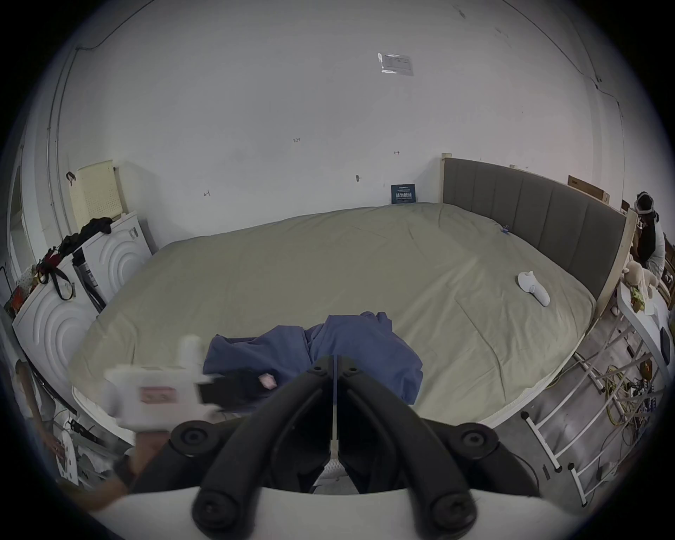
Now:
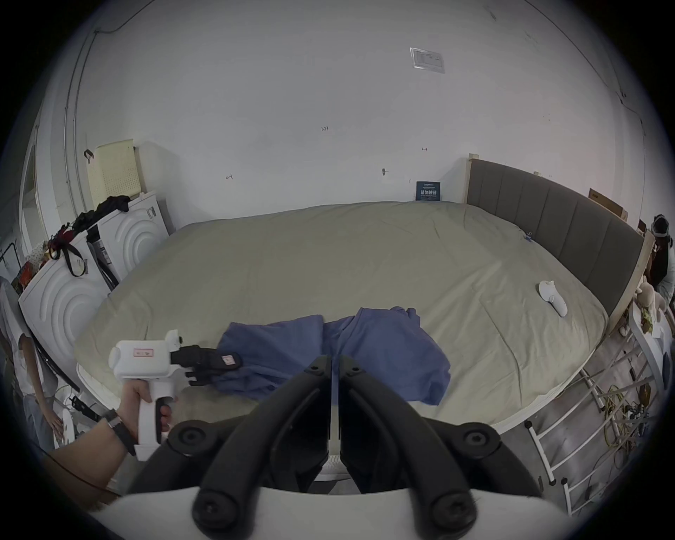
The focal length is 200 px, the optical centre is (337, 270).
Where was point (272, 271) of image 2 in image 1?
[249, 285]
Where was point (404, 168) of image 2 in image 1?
[377, 173]
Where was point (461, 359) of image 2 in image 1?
[435, 359]
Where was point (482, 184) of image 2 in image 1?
[456, 181]
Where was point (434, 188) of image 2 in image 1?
[409, 190]
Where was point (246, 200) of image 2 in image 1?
[225, 216]
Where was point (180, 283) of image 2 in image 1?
[163, 302]
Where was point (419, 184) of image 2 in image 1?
[393, 187]
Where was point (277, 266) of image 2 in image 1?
[254, 280]
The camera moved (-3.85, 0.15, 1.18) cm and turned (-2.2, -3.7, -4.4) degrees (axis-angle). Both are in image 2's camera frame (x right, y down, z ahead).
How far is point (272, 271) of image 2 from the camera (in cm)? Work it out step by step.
Match in image 1: (249, 285)
Lens distortion: small
Without the rotation = (249, 285) rotated by (2.2, 3.7, 4.4) degrees = (264, 271)
Disparity in x = 264 - 272 = -8 px, too small to triangulate
Depth ~ 57.7 cm
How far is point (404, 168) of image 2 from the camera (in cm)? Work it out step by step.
Match in image 1: (377, 173)
Lens distortion: too large to triangulate
Depth ~ 109.7 cm
